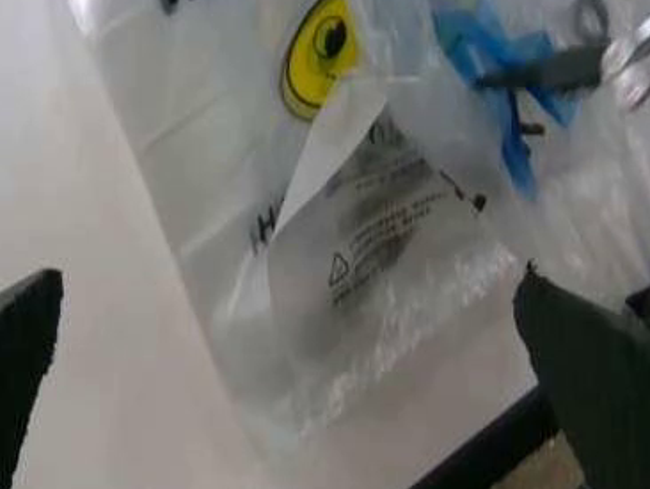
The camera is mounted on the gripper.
Nearer to camera: the spot at <450, 395>, or the spot at <375, 166>?
spot at <375, 166>
How much is the distance from the spot at <375, 406> to the spot at <361, 404>? I need it in cm.
1.5
Can you tell how far the spot at <125, 173> is from the camera? I need it in cm.
37.7
between the spot at <375, 406> and the spot at <272, 210> which is further from camera
spot at <375, 406>
depth of the spot at <361, 404>
I need it in cm.
50.8
